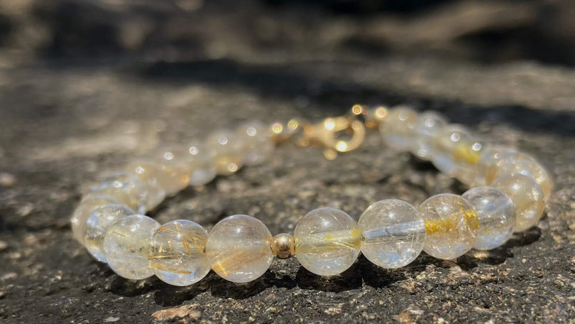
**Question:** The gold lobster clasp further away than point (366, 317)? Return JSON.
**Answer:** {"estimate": true}

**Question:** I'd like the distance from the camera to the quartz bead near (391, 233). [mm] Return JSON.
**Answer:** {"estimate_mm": 123}

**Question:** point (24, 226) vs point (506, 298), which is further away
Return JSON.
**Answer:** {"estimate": "point (24, 226)"}

